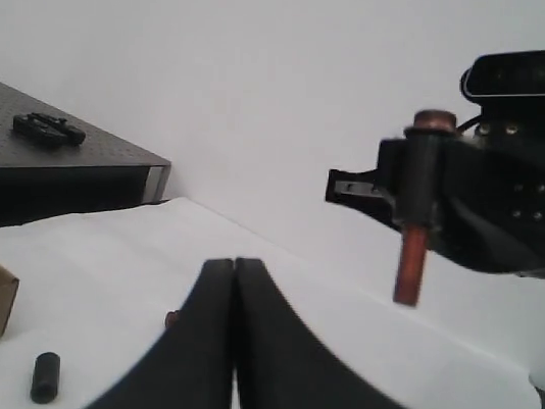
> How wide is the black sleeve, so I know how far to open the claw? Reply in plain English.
It's about 1.8 centimetres across.
